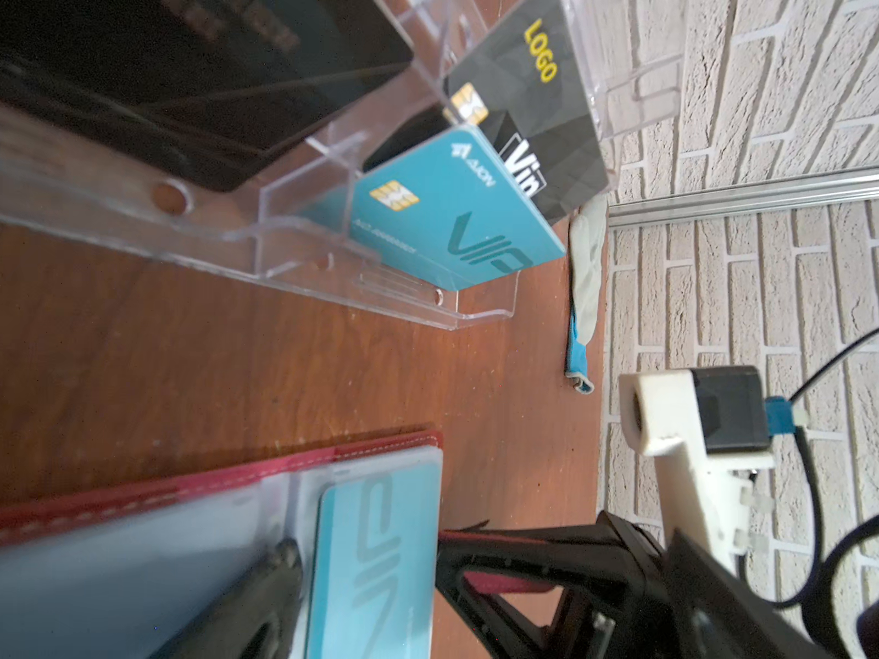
the teal credit card at 376,536 forward distance from tips along the gripper's axis: 1.8 centimetres.
sideways move to the teal credit card at 376,536: Left: 3.4 centimetres.
